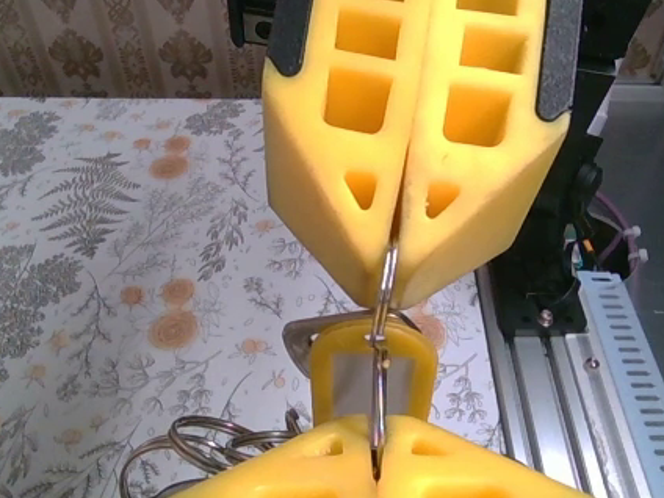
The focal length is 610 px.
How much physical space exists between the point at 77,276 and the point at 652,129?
640 millimetres

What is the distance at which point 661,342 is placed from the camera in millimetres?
488

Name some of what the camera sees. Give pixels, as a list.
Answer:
- keyring (387, 276)

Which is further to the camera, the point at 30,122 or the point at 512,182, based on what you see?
the point at 30,122

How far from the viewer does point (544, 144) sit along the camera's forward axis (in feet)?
0.305

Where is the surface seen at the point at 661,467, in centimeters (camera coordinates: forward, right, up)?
(41.6, 22.9, -15.2)

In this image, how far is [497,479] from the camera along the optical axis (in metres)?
0.071

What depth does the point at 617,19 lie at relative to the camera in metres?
0.137

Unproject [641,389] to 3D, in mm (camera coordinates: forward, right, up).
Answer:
(458, 237, -107)

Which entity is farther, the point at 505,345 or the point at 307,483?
the point at 505,345

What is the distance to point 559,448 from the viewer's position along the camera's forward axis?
0.429 m

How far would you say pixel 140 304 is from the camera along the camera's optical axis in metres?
0.528

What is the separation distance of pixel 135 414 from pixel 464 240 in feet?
1.362

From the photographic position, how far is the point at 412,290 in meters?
0.094

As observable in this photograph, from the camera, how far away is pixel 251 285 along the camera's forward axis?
21.22 inches

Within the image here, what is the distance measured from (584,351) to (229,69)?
0.554 m

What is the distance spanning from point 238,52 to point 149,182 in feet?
0.768

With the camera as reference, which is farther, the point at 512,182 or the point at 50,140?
the point at 50,140
